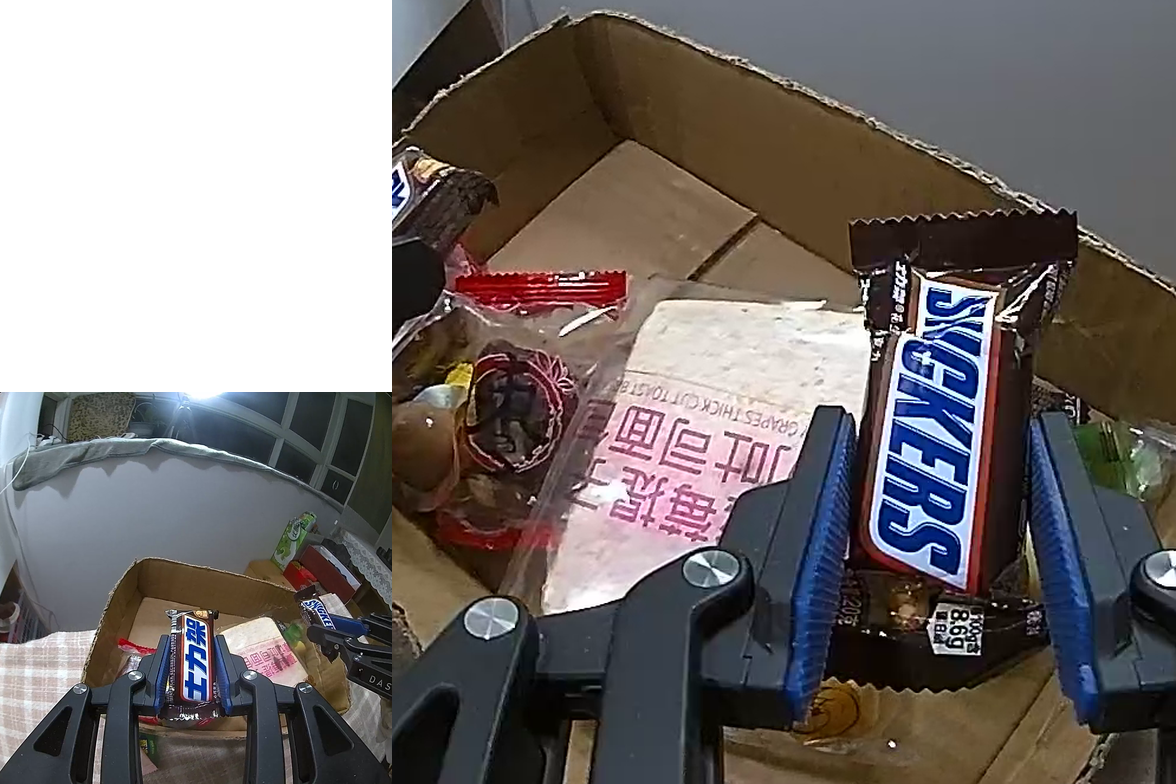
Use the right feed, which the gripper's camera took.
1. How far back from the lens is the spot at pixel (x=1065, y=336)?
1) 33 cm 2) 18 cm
2
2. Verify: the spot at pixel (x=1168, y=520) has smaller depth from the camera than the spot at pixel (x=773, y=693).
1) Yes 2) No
2
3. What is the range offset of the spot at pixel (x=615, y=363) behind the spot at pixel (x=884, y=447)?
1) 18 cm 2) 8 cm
2
